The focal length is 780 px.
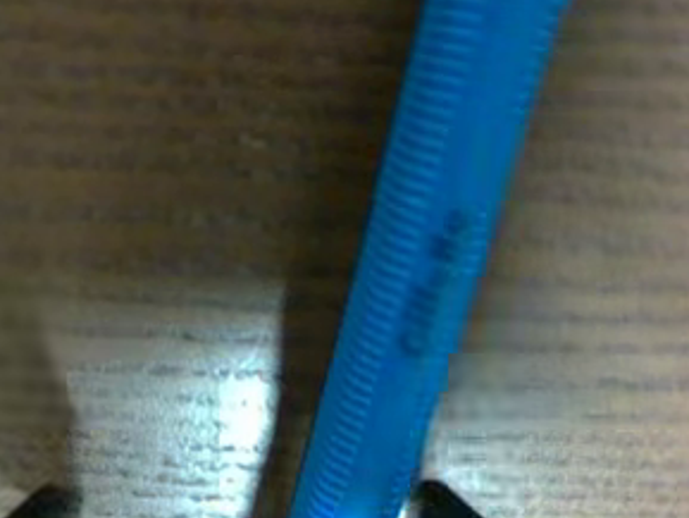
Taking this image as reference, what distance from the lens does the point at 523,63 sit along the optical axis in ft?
0.227

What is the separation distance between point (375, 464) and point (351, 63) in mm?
40

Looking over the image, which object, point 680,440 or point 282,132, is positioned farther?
point 680,440

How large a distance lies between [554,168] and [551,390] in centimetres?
2.8

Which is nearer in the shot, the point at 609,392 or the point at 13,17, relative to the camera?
the point at 13,17

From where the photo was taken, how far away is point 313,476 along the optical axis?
8.1 centimetres

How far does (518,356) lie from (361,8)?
1.78 inches

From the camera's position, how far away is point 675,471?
0.351 ft

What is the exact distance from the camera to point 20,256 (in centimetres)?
8.2

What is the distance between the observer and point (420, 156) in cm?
7.1

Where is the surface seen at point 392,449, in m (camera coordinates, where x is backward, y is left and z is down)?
(-0.078, -0.004, 0.019)

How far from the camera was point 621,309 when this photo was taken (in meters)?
0.096

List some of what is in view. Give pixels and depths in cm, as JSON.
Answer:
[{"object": "blue razor", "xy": [435, 249], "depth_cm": 7.3}]

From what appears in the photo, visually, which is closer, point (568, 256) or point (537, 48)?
point (537, 48)

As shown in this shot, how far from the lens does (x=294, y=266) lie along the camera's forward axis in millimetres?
87

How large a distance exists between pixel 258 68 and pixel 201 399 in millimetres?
40

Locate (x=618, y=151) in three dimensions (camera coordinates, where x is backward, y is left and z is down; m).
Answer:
(-0.087, -0.029, -0.011)

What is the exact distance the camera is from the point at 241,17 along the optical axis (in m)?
0.075
